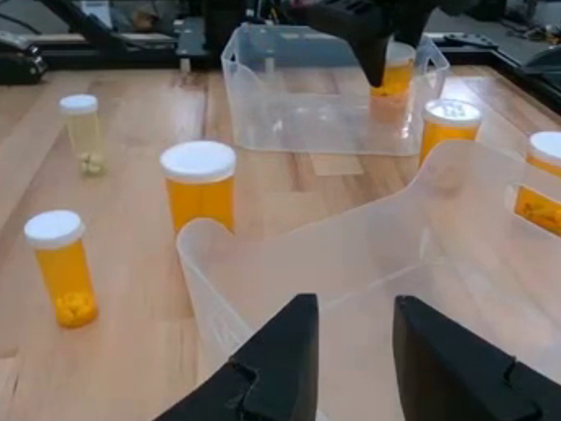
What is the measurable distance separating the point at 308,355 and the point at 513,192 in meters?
0.294

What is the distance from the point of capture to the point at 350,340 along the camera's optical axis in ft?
0.946

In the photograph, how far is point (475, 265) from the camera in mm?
351

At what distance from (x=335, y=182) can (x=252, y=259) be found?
0.183m

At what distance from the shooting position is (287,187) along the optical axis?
438mm

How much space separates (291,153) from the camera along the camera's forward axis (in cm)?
49.1

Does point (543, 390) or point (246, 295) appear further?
point (246, 295)

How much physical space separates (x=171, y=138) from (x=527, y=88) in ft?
1.482

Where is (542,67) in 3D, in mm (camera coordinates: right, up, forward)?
(339, 185, 667)

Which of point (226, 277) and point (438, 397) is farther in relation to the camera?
point (226, 277)

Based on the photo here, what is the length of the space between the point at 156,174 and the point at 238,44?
164mm

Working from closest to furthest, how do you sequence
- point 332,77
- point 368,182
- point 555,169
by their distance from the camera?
point 555,169
point 368,182
point 332,77

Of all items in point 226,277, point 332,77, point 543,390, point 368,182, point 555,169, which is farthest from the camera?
point 332,77

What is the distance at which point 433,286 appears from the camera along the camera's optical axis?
328 millimetres

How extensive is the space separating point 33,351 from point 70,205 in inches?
6.08

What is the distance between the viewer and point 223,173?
319 mm

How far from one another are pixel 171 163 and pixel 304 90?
357 millimetres

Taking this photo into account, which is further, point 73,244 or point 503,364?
point 73,244

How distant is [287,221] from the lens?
393 millimetres

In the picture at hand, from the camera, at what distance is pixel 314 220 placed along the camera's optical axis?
395 millimetres

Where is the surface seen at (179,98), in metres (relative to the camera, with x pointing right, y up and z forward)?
(-0.115, 0.129, 0.618)

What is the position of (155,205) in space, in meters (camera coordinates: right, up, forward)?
(-0.095, 0.003, 0.412)

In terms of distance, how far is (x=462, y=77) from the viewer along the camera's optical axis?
710 mm
